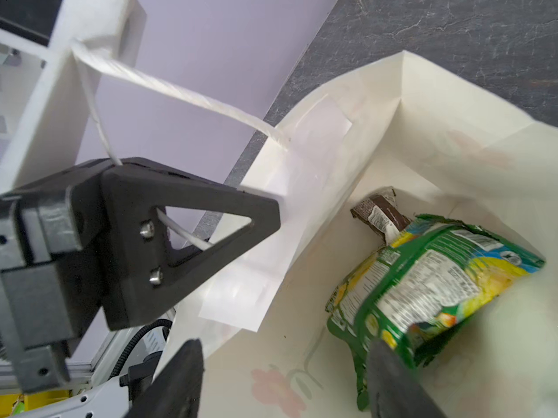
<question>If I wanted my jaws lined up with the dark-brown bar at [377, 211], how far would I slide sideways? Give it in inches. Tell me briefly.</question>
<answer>Maybe 4.6 inches to the right.</answer>
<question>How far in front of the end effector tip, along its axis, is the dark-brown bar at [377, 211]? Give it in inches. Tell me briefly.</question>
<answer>9.5 inches forward.</answer>
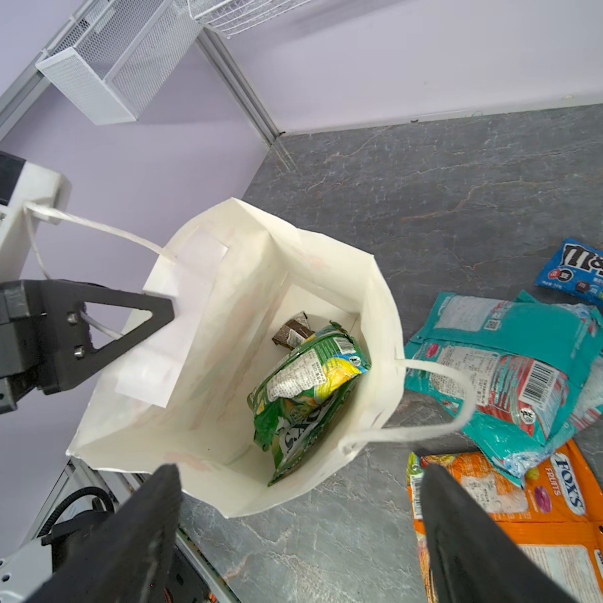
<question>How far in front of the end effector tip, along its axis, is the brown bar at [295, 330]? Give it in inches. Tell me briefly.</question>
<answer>12.7 inches forward.</answer>
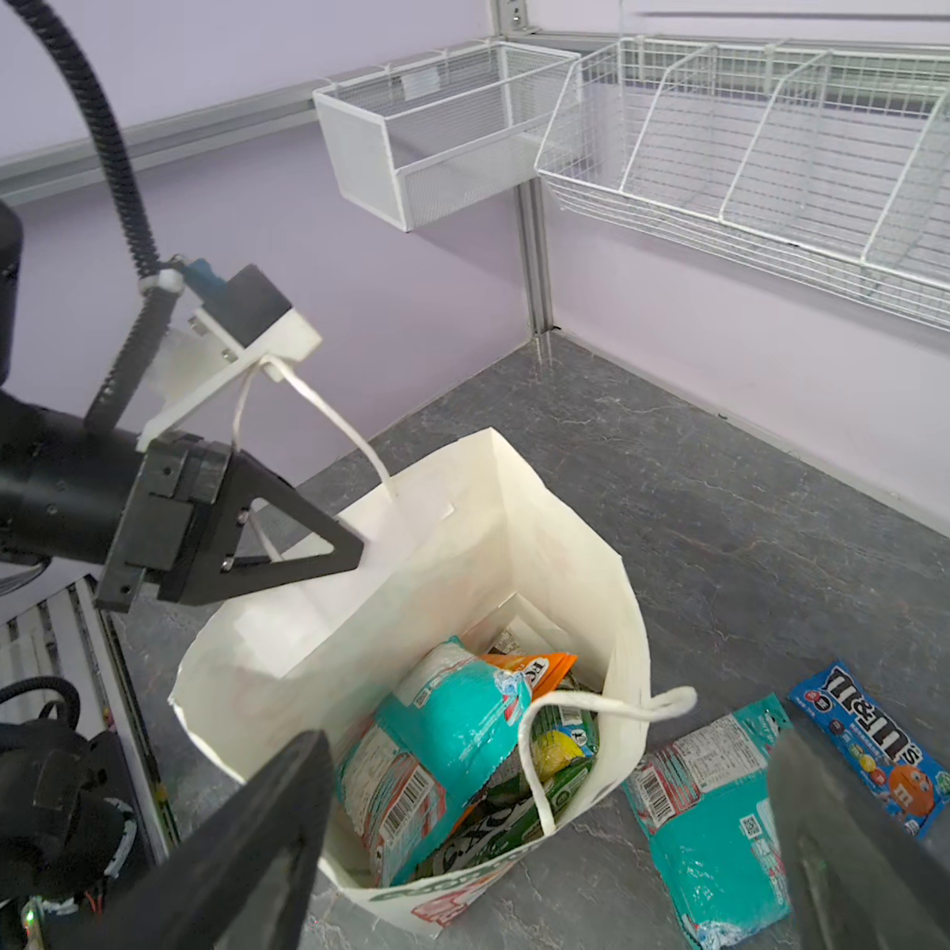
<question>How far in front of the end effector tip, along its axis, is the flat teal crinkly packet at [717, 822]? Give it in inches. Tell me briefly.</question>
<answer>6.6 inches forward.</answer>
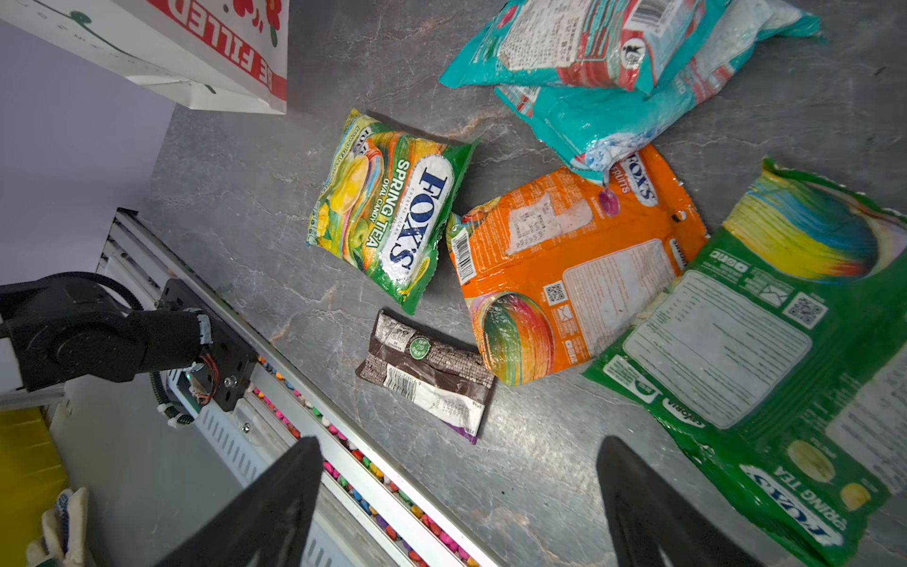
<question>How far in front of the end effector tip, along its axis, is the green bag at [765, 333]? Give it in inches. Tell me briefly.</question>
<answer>2.4 inches forward.</answer>
